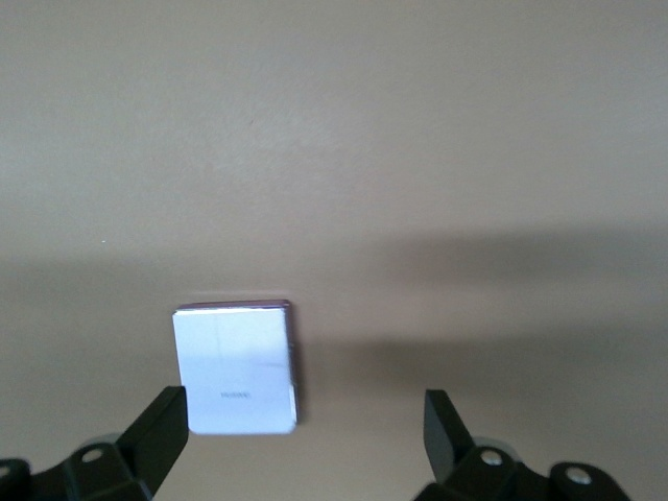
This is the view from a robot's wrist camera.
Tell me the along-axis distance from the gripper's tips to the phone. A rough figure will do. -> Roughly 4 inches.
Does the phone lie on the left-hand or right-hand side of the gripper? -> Left.
